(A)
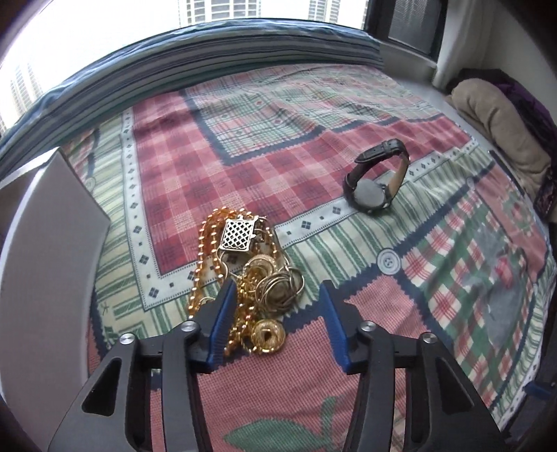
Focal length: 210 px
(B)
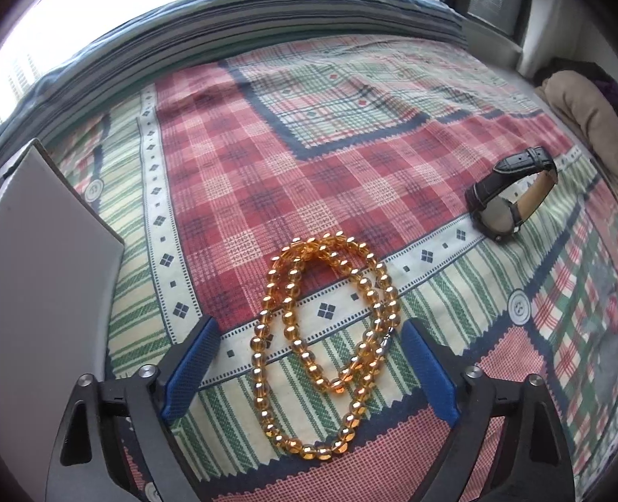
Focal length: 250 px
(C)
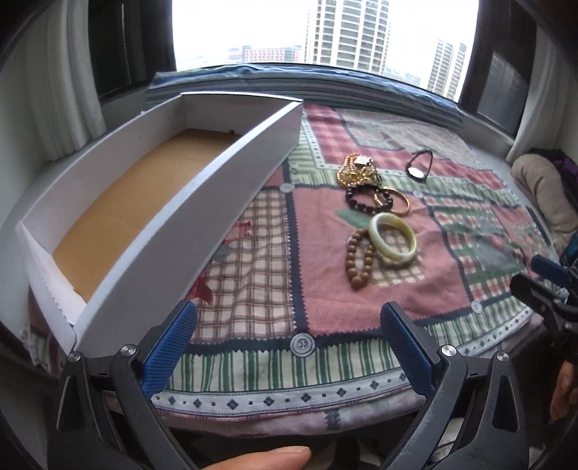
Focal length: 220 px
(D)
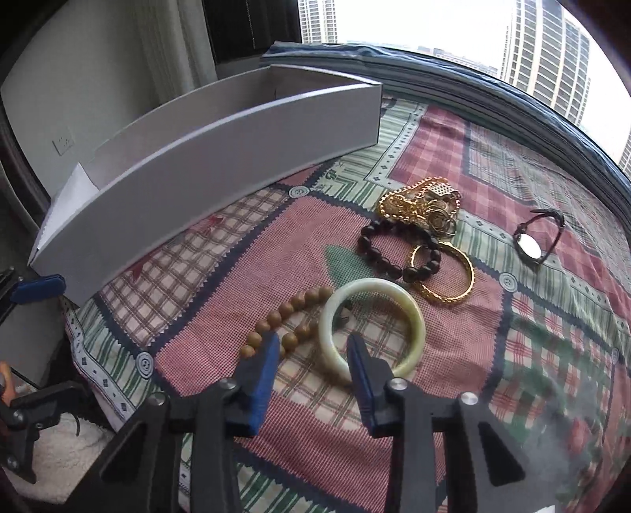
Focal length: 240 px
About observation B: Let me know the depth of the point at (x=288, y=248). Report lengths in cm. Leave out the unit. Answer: 12.6
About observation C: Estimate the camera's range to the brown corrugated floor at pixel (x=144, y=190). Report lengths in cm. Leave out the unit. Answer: 32.9
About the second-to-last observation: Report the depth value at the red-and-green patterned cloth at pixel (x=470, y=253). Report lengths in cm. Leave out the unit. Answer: 27.7
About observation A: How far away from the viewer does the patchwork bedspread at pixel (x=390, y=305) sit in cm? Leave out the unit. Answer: 14.2
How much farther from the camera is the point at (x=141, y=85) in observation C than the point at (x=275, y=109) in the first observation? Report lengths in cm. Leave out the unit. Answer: 31.7
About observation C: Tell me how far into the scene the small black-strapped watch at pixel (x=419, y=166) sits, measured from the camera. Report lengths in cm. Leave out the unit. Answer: 41.7
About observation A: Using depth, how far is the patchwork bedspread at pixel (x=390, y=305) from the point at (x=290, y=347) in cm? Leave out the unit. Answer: 8.2
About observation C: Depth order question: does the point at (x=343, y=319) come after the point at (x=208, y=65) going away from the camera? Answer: no
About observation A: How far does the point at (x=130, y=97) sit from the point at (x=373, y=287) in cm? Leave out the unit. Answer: 47.3
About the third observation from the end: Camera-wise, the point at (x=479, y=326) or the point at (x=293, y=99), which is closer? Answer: point at (x=479, y=326)
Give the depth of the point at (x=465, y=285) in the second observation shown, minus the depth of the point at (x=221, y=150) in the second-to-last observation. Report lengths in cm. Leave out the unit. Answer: -29.0
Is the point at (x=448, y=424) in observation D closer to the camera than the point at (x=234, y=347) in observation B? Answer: yes
